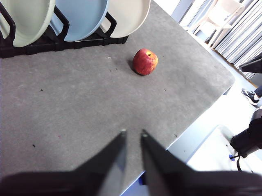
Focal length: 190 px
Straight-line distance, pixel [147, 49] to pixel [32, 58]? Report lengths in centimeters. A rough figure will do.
40 centimeters
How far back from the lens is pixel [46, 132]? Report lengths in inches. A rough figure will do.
13 inches
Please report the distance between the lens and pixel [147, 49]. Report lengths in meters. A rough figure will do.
0.69 meters
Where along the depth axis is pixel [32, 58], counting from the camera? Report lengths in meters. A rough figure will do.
0.44 meters
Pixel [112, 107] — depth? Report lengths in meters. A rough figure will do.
0.44 meters
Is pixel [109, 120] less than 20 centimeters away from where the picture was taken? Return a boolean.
false
